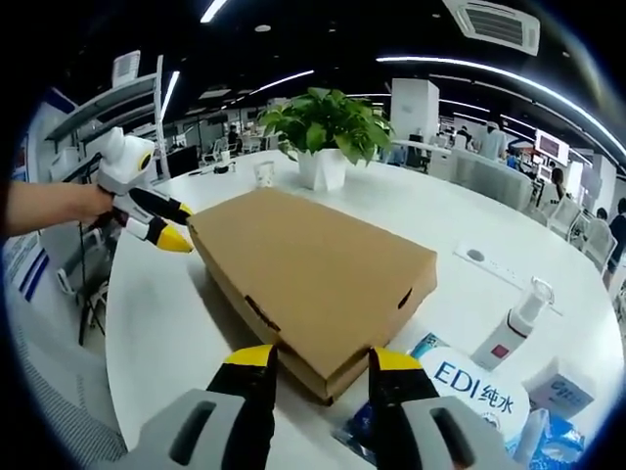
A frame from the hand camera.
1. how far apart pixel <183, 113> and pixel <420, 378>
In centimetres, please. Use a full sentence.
Measured in 3D, the distance from pixel <183, 113> to pixel <420, 378> is 755.7 cm.
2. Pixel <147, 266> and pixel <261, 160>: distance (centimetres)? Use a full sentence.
The straight-line distance between pixel <147, 266> and pixel <261, 160> is 102.4 cm.
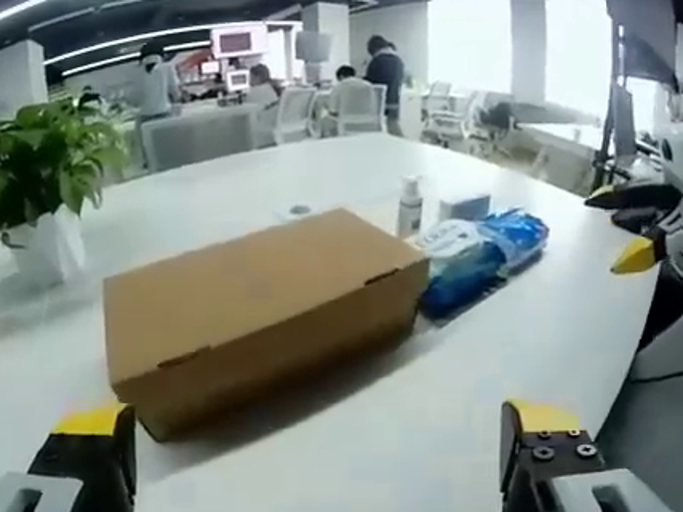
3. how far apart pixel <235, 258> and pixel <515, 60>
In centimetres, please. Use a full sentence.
Measured in 3D, the distance from pixel <235, 258> to pixel <515, 60> is 554.9 cm.
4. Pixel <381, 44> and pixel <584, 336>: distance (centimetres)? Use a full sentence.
The straight-line distance between pixel <381, 44> and pixel <584, 336> is 383.9 cm.
